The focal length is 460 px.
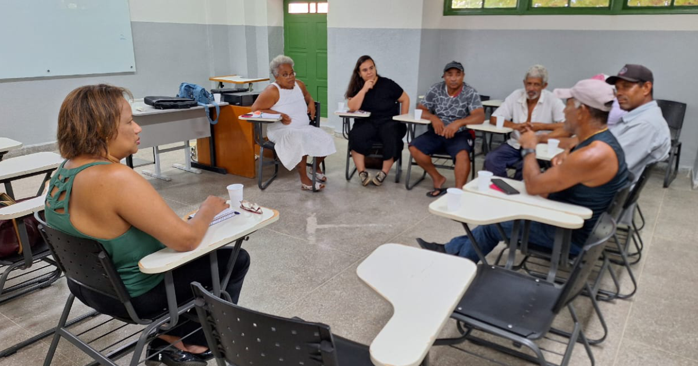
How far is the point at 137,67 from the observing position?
21.8 ft

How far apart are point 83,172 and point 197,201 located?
267cm

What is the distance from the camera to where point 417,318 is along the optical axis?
4.14 feet

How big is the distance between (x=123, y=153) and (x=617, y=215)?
91.0 inches

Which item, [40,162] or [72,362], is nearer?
[72,362]

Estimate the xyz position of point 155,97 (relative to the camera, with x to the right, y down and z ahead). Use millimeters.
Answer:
(-1858, -819, 4430)

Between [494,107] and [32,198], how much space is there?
4.89 m

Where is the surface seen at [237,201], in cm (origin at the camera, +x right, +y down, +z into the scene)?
(-49, 8, 203)

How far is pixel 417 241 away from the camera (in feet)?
9.32

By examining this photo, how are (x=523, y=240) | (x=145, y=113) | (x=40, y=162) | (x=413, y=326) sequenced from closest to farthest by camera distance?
1. (x=413, y=326)
2. (x=523, y=240)
3. (x=40, y=162)
4. (x=145, y=113)

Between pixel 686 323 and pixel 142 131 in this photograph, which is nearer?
pixel 686 323

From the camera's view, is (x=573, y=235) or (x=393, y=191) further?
(x=393, y=191)

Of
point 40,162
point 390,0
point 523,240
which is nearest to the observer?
point 523,240

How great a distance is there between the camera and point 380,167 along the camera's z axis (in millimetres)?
5215

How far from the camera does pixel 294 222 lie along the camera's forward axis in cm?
369

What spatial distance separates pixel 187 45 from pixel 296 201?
4416mm

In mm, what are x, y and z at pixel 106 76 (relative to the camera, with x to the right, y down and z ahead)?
(-3349, -1472, 6359)

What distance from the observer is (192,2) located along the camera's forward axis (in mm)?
7266

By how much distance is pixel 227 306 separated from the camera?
1.14 m

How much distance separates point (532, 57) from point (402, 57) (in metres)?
1.63

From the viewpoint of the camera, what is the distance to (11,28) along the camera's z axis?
17.4 feet

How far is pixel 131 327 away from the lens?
7.68 feet

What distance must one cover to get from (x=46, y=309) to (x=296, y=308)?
4.42ft
